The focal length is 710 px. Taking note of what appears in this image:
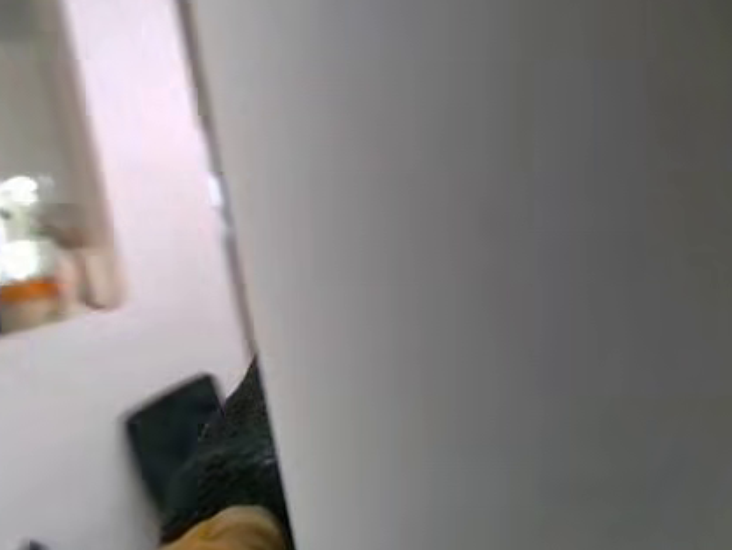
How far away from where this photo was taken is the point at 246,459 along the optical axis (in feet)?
0.243

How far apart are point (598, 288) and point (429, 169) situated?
0.014m

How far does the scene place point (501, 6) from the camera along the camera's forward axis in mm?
44

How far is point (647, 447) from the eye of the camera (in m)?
0.053

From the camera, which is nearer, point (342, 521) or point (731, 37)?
point (731, 37)

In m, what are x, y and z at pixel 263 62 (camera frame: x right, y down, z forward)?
(-0.007, -0.016, 0.052)

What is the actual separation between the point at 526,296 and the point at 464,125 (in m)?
0.013

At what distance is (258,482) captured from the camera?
0.239 feet

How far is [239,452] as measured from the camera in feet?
0.245

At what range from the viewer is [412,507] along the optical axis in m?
0.060

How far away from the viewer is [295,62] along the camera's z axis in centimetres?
5.0

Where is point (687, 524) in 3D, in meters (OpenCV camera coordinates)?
(0.027, 0.021, 0.056)

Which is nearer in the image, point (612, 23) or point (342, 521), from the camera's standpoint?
point (612, 23)

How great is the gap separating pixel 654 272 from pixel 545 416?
0.045 ft

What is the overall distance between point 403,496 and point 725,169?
37 mm

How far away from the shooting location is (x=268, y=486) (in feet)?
0.239

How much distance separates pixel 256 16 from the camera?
5.1 cm

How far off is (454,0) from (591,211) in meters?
0.017

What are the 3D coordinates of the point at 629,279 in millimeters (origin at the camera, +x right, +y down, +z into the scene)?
(18, 0, 48)
